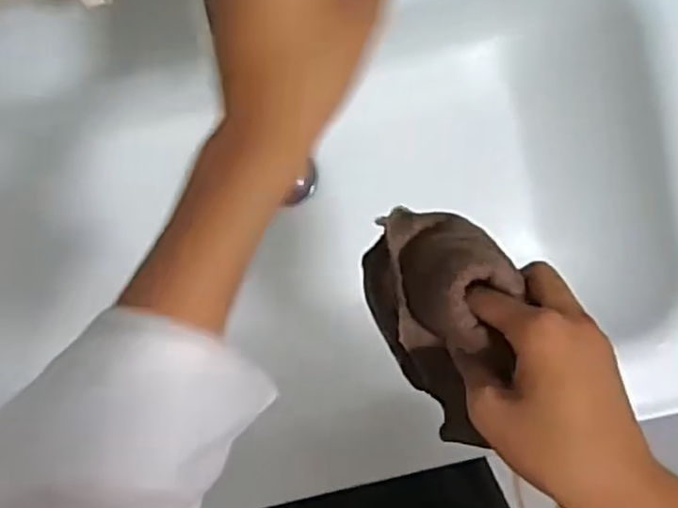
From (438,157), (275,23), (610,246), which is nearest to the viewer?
(275,23)

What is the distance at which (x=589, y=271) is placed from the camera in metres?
0.667

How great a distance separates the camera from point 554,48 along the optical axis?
0.630m

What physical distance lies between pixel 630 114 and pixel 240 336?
41.8 centimetres

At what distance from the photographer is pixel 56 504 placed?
0.893ft

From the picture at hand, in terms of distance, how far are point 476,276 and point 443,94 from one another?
37.5 cm

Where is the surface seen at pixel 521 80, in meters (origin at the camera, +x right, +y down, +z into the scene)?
(0.165, -0.159, 0.660)

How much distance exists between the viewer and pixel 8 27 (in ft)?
1.966

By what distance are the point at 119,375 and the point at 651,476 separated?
0.236 meters

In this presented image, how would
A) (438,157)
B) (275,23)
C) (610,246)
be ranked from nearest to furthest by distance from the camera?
1. (275,23)
2. (610,246)
3. (438,157)

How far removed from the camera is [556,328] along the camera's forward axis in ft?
1.088

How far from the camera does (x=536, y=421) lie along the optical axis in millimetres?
323

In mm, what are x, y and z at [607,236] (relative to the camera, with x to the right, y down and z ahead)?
(239, -15, 648)

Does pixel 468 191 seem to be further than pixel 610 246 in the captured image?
Yes

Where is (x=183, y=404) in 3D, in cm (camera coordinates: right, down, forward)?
(-6.4, 6.1, 28.1)

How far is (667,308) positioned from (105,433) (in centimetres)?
50.0

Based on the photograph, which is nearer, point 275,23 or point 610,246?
point 275,23

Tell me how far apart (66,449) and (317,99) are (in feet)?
0.597

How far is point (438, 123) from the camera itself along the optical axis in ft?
2.306

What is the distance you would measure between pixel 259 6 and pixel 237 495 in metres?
0.391

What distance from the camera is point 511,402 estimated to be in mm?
330

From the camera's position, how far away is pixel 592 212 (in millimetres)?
653

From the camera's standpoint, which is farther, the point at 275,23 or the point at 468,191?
the point at 468,191
